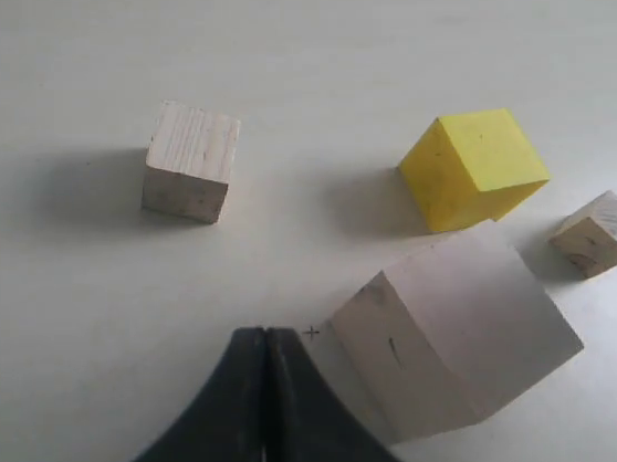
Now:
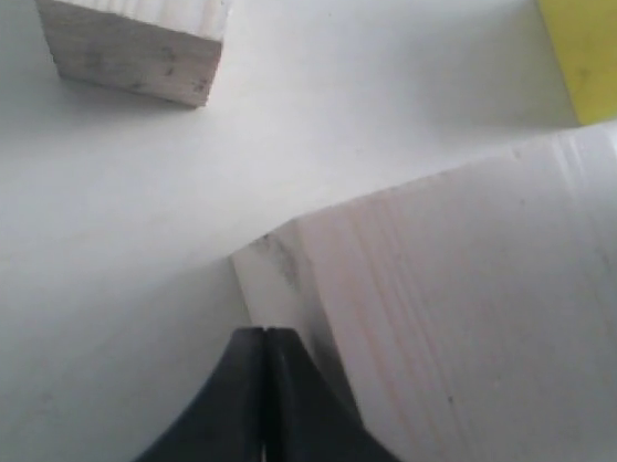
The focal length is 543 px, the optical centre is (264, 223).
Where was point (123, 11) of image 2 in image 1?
[183, 171]
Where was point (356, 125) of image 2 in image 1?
[300, 233]
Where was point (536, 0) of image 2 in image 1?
[398, 169]
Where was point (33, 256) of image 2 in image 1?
[126, 298]
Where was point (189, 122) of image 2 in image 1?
[208, 232]
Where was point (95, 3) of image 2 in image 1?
[172, 168]
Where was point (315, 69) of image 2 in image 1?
[276, 204]
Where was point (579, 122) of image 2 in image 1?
[432, 231]
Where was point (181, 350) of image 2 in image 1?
[206, 350]
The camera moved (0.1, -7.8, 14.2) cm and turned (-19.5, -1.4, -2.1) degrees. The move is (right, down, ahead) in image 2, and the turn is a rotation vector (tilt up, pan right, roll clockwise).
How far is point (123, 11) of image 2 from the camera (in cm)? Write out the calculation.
Same point in image 1: (183, 171)
Lens distortion: small
Without the rotation = (183, 171) rotated by (19.5, 1.4, 2.1) degrees = (195, -32)
Disparity in x = 195 - 123 = 72 px
Pixels from centre = 195 - 264 = -69 px
Depth = (focal length × move right - pixels from centre × move ahead) / disparity = (543 × 0.1 - (-69) × 14.2) / 72 = (54.3 - (-979.8)) / 72 = 1034.1 / 72 = 14.4 cm
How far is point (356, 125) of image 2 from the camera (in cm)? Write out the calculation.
Same point in image 1: (300, 233)
Lens distortion: small
Without the rotation = (300, 233) rotated by (19.5, 1.4, 2.1) degrees = (319, 43)
Disparity in y = 43 - 125 = -82 px
Pixels from centre = 43 - 223 = -180 px
Depth = (focal length × move down - pixels from centre × move ahead) / disparity = (543 × (-7.8) - (-180) × 14.2) / (-82) = (-4235.4 - (-2556)) / (-82) = -1679.4 / (-82) = 20.5 cm
